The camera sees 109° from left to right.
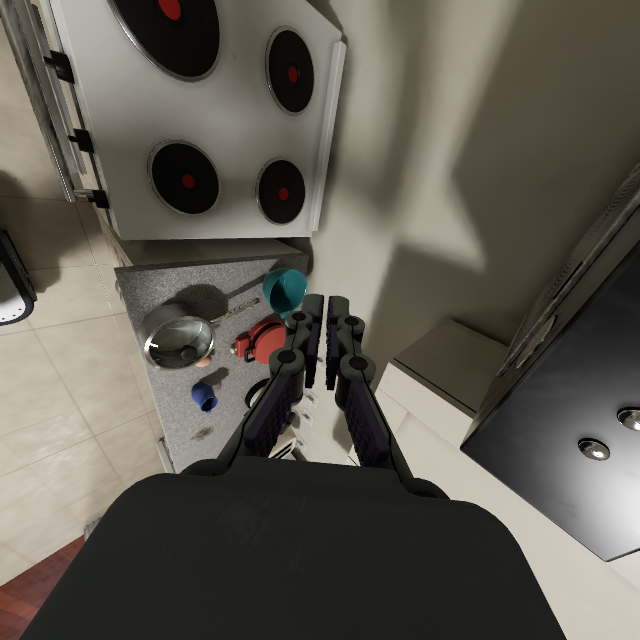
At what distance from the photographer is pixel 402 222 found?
0.673 meters

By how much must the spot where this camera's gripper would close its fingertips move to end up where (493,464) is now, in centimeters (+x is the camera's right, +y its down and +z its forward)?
(16.4, 13.7, 7.8)

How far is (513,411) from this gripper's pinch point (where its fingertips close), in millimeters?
189

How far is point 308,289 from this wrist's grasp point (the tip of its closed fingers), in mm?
925

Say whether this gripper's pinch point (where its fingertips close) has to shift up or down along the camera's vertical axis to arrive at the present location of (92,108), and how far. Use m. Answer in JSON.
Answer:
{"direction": "up", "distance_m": 0.380}

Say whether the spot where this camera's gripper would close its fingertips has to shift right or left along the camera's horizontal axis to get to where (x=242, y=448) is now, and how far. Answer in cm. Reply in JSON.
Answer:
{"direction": "left", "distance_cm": 2.6}

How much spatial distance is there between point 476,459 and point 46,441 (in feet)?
7.533

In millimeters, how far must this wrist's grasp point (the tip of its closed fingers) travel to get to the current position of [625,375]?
197

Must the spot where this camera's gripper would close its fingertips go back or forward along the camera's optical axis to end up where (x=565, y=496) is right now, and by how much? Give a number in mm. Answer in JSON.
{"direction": "forward", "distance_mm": 45}

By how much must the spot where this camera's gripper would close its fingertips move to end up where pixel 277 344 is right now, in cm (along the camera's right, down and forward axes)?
(-17.6, 9.8, 78.7)

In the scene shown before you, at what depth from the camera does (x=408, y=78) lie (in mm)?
573

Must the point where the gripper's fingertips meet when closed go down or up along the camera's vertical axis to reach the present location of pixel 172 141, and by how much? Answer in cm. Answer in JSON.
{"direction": "up", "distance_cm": 39.1}

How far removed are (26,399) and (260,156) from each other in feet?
5.955

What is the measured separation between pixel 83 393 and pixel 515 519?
2.099 m

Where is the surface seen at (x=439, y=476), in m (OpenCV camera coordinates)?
(0.224, 0.293, 0.426)

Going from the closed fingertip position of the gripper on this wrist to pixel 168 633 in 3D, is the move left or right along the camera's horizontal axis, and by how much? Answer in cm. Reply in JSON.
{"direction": "left", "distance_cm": 2.2}

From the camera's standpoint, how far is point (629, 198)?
203mm

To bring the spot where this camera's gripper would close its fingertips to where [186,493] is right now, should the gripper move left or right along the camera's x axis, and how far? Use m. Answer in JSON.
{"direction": "left", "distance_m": 0.027}

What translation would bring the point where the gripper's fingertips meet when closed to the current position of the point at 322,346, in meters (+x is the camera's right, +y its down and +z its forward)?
(0.009, 0.124, 0.945)

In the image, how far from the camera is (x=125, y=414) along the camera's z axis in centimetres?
169.1
